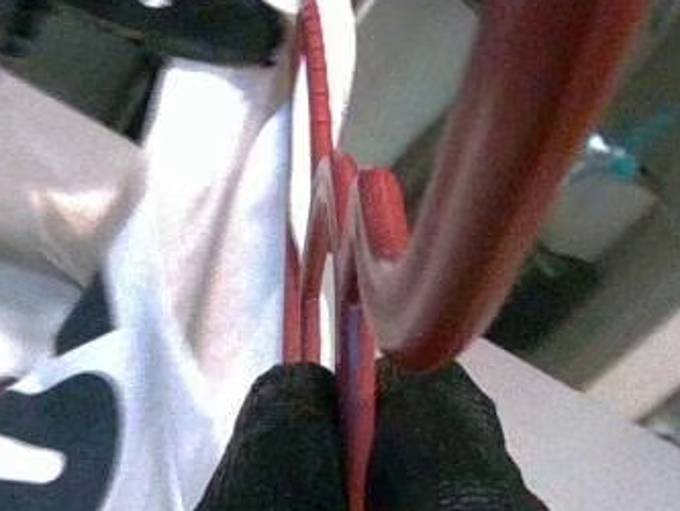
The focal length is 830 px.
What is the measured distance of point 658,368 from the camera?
934 mm

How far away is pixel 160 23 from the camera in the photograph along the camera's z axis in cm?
22.9

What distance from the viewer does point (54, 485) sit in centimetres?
26.1

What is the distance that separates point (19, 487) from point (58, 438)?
0.071ft

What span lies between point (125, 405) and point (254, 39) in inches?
4.99

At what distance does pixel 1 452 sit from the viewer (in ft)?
0.86

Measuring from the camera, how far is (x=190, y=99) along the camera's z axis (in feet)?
0.80

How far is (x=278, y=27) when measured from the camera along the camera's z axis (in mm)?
241

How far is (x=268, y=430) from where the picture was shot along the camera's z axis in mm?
70

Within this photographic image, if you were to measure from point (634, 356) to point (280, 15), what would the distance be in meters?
0.81

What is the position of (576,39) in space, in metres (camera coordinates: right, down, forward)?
(0.015, -0.014, 0.054)

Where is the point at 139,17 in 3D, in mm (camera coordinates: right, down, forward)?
(-56, -66, 227)

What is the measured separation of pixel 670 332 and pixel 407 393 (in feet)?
3.05

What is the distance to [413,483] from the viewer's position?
6.6 cm

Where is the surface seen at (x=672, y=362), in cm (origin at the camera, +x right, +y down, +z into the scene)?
(36.6, 12.0, 92.6)

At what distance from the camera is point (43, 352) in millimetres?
314

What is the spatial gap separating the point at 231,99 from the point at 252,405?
0.594 ft
